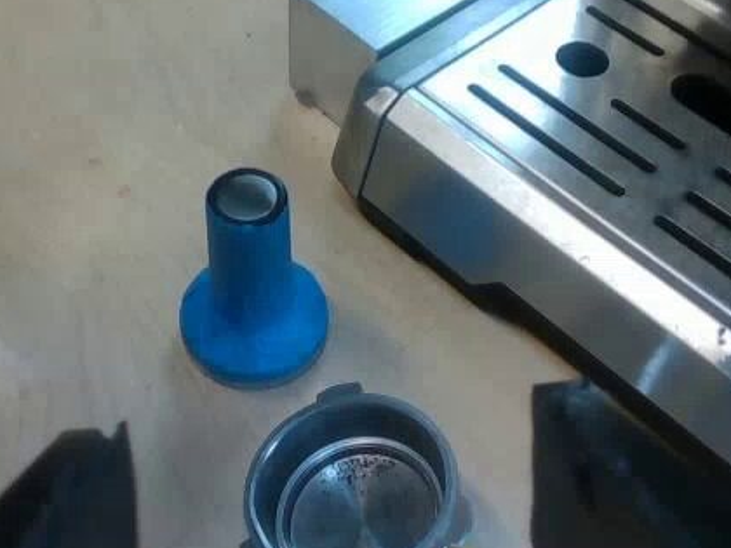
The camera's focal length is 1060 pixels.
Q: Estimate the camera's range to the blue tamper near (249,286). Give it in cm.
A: approx. 32.7 centimeters
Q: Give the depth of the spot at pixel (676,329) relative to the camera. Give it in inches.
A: approx. 12.3 inches
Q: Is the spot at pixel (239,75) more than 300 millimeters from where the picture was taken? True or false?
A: true
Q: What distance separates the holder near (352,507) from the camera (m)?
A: approx. 0.307 meters
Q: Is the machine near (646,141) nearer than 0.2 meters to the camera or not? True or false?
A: false
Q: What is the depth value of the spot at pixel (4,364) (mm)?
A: approx. 354 millimeters
